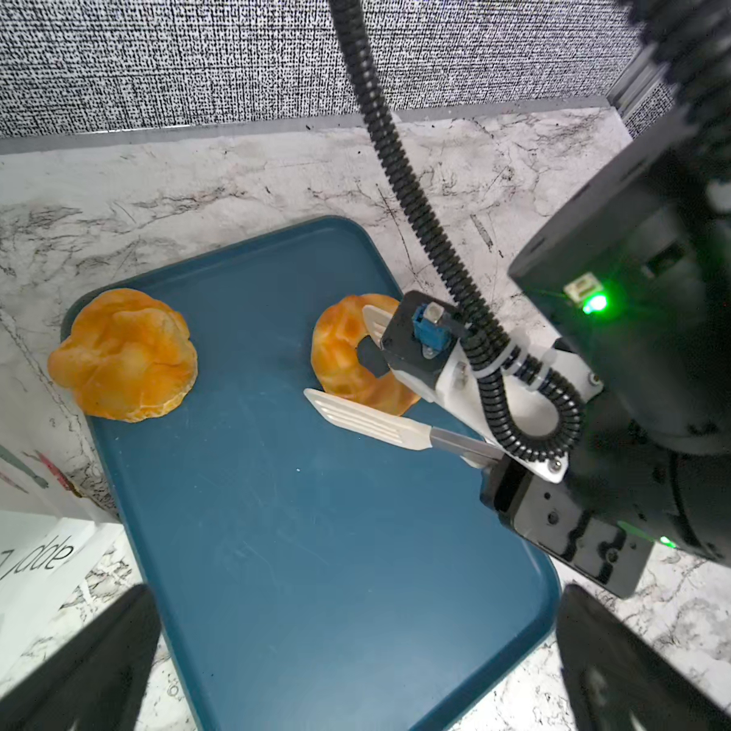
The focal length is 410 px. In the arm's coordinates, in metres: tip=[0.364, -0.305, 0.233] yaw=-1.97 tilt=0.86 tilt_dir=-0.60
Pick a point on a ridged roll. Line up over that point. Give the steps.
Ridged roll: pixel (124, 354)
Where the gripper would land: (281, 564)
Gap right in the image ≈ -0.113 m
Gap up in the image ≈ 0.123 m
Image right, in the arm's axes = (cos(yaw), sin(yaw)) = (cos(-1.97), sin(-1.97)) = (-0.389, -0.921)
Image up, in the arm's axes = (-sin(yaw), cos(yaw)) = (0.921, -0.389)
Move = gap right × image right + gap up × image up = -0.113 × (-0.389, -0.921) + 0.123 × (0.921, -0.389) = (0.157, 0.056) m
Goal = tip + move = (0.364, -0.305) + (0.157, 0.056) = (0.521, -0.249) m
Distance to move = √(0.157² + 0.056²) = 0.167 m
Lined up to begin with (within 0.02 m)? 0.167 ≥ 0.02, so no
